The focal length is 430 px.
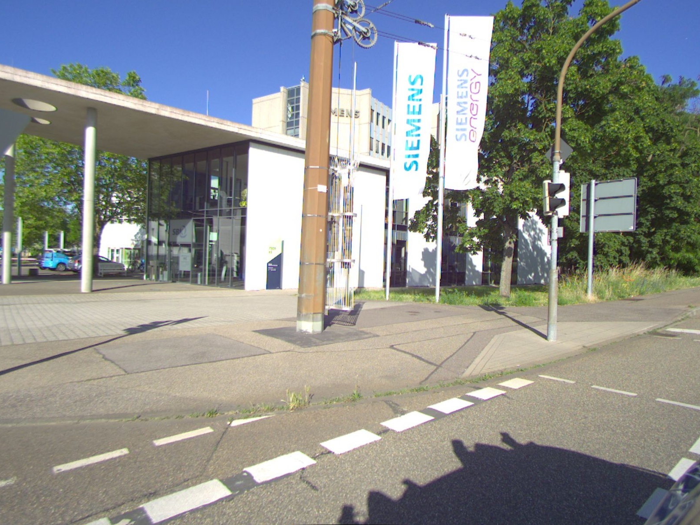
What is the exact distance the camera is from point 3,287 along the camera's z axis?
1890 cm

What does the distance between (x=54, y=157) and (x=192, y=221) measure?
10.4 m

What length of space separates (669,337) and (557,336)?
2463 mm

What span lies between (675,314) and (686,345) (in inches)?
190

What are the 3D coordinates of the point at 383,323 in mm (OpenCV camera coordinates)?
(734, 1279, 9504)

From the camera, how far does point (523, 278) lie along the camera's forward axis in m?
41.5

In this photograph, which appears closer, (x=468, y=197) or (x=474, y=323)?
(x=474, y=323)

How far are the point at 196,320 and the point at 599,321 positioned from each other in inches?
374

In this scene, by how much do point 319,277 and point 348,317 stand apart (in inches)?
86.1

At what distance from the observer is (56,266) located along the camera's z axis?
3488 centimetres

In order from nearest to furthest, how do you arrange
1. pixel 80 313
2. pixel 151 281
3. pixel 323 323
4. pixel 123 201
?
pixel 323 323 → pixel 80 313 → pixel 151 281 → pixel 123 201

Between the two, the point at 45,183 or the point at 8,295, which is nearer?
the point at 8,295

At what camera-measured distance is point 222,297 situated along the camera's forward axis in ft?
59.4

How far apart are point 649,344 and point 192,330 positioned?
8.64 metres

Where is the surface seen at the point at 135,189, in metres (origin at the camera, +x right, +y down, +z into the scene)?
(-15.61, -5.13, 31.54)

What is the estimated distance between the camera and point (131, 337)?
7713mm

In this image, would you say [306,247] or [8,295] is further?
[8,295]

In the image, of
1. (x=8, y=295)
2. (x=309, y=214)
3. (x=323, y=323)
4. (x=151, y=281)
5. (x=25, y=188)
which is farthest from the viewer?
(x=25, y=188)

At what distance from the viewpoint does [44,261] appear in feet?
115

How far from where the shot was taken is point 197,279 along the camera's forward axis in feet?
85.3

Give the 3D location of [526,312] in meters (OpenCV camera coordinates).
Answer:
(4.75, 1.29, 11.68)

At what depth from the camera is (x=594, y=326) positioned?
32.1 ft

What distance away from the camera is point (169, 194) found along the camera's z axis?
27070 millimetres
